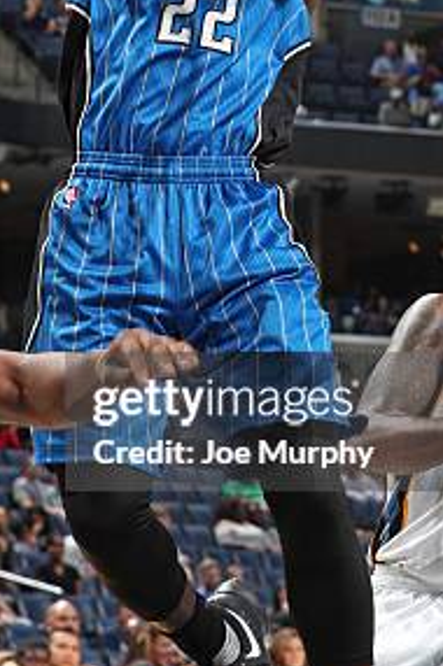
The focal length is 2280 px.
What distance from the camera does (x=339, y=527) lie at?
5.23m

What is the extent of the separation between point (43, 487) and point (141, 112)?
40.7ft

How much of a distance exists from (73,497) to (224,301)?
1.91ft

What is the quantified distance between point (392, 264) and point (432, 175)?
6.42 m

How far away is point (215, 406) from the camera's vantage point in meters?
5.28

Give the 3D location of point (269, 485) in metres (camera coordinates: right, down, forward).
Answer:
(0.11, 0.35, 5.24)

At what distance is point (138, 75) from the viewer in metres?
5.41

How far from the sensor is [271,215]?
5430 millimetres

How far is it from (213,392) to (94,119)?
73cm

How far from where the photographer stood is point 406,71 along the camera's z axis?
29.5m

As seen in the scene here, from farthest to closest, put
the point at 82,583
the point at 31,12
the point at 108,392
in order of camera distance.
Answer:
the point at 31,12, the point at 82,583, the point at 108,392

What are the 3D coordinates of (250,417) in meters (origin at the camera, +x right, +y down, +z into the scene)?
(0.07, 0.19, 5.26)

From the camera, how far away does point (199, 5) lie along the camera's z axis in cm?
546

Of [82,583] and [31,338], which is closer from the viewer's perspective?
[31,338]

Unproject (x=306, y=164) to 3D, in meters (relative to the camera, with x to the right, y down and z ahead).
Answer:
(1.02, -2.03, 27.36)

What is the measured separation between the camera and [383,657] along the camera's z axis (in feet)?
20.5

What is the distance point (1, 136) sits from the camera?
25894 mm

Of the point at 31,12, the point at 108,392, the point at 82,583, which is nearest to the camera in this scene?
the point at 108,392

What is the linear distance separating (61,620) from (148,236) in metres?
8.06

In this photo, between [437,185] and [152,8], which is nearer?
[152,8]

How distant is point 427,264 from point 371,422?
28198 mm

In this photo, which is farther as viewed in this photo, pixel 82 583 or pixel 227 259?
pixel 82 583

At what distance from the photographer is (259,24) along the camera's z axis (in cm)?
552
